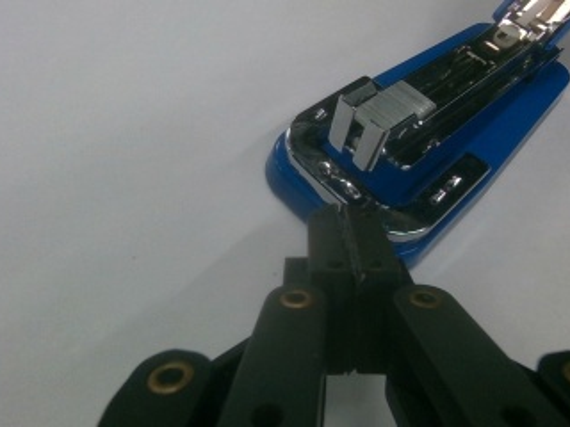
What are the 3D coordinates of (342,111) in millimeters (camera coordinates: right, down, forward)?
(14, -25, 92)

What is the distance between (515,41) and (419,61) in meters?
0.033

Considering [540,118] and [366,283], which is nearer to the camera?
[366,283]

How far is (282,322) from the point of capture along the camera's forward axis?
63 millimetres

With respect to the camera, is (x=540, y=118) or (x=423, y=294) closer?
(x=423, y=294)

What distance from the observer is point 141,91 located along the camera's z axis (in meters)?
0.140

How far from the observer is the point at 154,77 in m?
0.145

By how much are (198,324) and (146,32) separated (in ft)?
0.398

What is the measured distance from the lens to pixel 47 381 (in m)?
0.090

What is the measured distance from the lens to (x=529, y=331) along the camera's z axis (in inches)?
4.19

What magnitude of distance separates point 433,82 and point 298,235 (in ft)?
0.197

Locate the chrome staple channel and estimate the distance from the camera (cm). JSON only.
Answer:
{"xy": [387, 121], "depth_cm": 9.1}

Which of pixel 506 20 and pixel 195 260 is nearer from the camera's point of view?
pixel 195 260

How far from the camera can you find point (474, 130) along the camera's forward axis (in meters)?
0.127

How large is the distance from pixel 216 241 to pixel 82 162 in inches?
1.95

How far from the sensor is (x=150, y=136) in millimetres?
130

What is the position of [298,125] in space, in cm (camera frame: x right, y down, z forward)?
(0.4, -2.7, 11.7)

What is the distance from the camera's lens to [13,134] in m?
0.124
